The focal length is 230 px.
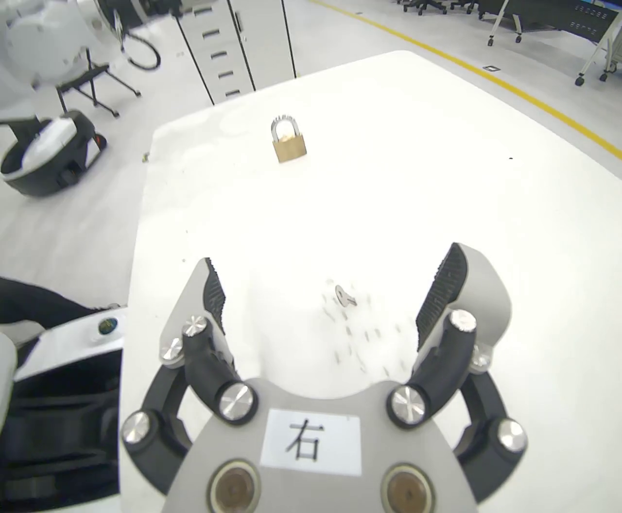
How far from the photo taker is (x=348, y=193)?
11.41 inches

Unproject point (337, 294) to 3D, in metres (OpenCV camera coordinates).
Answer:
(0.018, 0.048, 0.216)

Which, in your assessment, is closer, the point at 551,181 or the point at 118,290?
the point at 551,181

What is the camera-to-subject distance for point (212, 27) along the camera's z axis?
4.481 feet

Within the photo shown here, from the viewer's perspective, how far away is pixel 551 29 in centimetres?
248.9

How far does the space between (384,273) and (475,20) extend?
4.43 metres

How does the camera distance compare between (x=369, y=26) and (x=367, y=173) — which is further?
(x=369, y=26)

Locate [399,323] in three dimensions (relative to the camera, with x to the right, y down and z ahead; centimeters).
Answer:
(6.7, 6.8, 19.5)

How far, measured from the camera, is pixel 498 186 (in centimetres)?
26.4

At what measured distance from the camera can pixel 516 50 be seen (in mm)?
2167

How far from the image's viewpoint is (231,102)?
0.50m

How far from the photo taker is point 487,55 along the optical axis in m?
2.16

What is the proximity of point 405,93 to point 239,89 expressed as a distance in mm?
1801

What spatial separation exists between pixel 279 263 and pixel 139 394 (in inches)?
7.12

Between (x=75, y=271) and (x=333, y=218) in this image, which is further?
(x=75, y=271)

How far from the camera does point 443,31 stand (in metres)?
2.68

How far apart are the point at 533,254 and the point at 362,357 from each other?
0.19 metres

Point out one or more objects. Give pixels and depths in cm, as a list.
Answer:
- lock (289, 141): 32.4 cm
- table (438, 170): 29.0 cm
- key (344, 295): 21.4 cm
